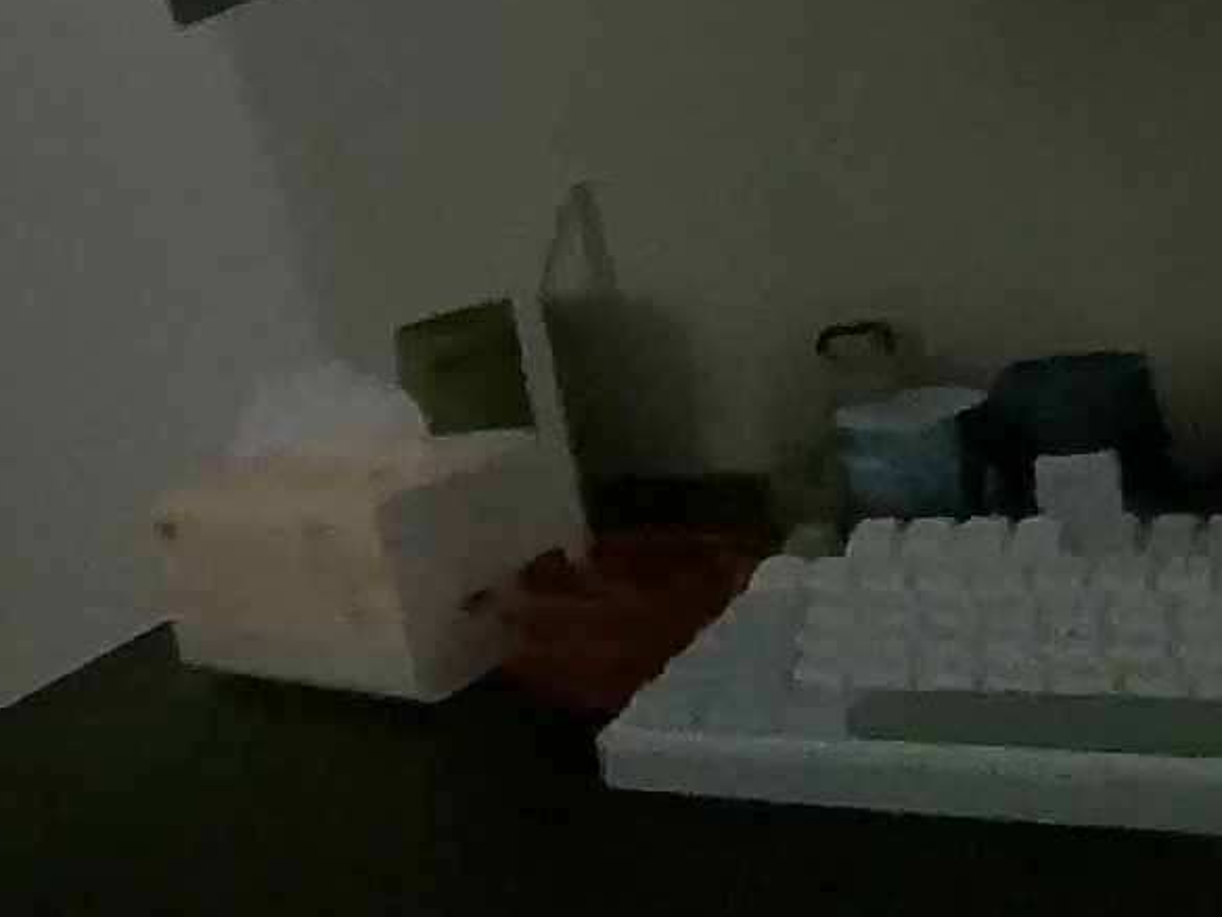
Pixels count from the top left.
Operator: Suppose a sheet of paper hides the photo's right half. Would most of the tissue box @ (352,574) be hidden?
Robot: no
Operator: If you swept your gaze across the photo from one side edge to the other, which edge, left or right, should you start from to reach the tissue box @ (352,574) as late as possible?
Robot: right
